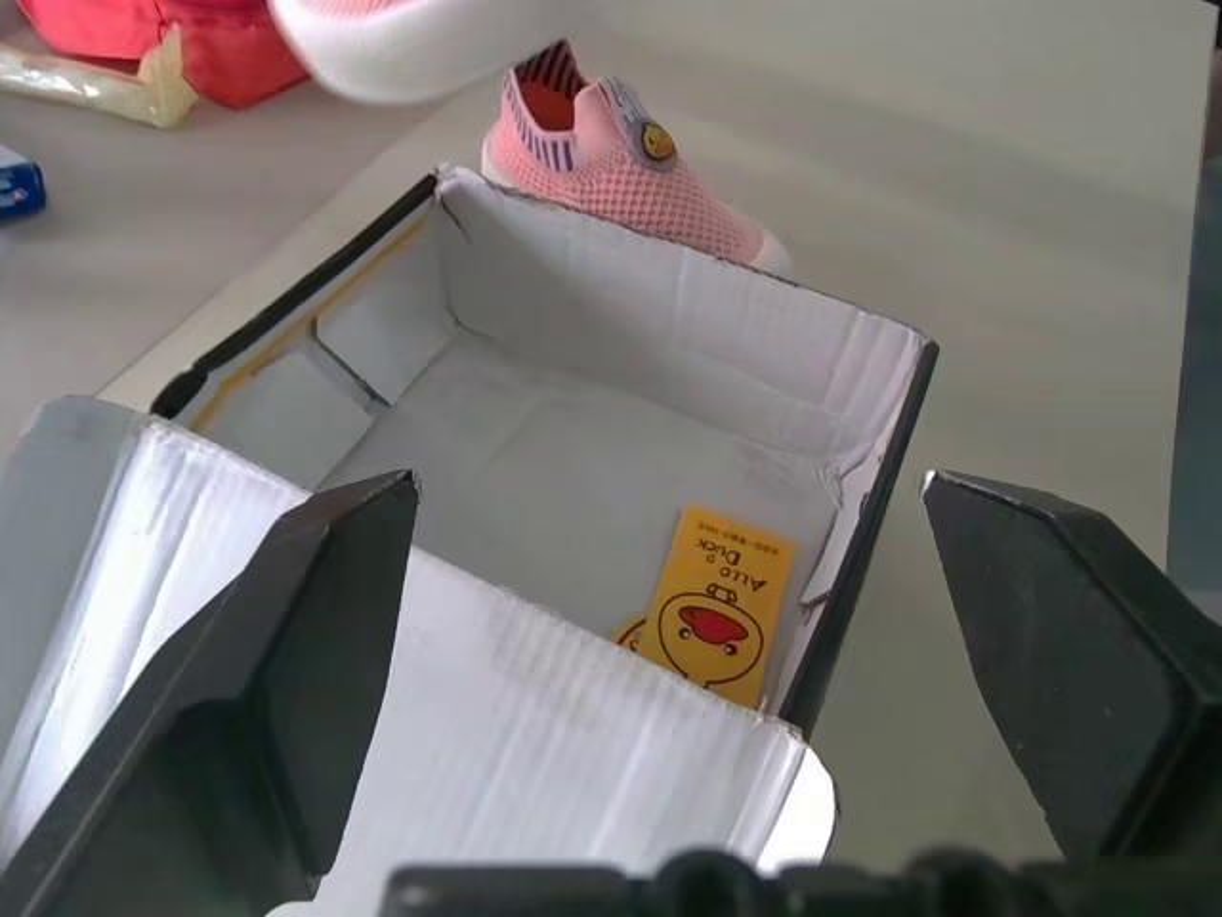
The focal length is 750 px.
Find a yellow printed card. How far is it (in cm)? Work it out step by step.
Position in the image: (715, 612)
Edge pixels: (660, 583), (776, 626)
Span in the image = sqrt((776 - 660)^2 + (626 - 583)^2) = 124 px
Physical span ≈ 3.8 cm
Distance from the camera = focal length * physical span / span in the image = 750 * 3.8 / 124 = 23.0 cm
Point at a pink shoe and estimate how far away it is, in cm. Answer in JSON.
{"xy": [569, 142], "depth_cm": 28.6}
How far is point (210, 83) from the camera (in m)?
0.371
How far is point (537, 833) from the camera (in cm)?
14.3
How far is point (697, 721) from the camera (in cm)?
14.2
